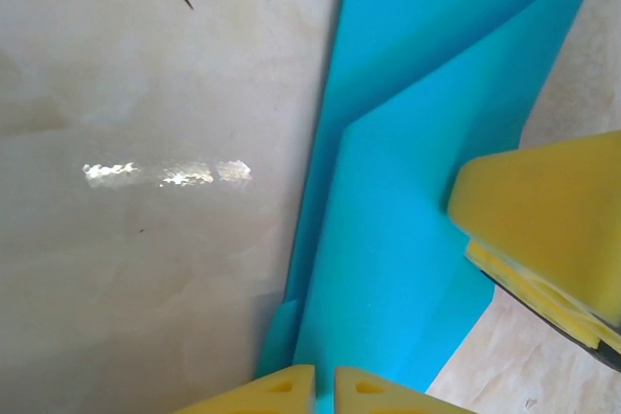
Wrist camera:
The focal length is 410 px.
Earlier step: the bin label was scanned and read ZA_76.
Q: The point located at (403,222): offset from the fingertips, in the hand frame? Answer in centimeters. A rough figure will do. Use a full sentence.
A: Along the gripper's own axes, the point located at (403,222) is offset from the fingertips by 2 centimetres to the right, 3 centimetres up and 4 centimetres forward.
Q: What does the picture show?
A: It shows a robot gripper's view of a folded blue sheet on a pale, shiny surface, with a yellow object at the right.
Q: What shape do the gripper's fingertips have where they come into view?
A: Tapered, with blunt ends
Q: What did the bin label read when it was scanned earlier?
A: The bin label read ZA_76.
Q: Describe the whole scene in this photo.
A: A bright blue, folded sheet of material lies on a pale, marbled surface that reflects some light. A yellow object with a dark edge is on the right, partly over the blue material. Two yellow gripper fingertips show at the bottom edge.
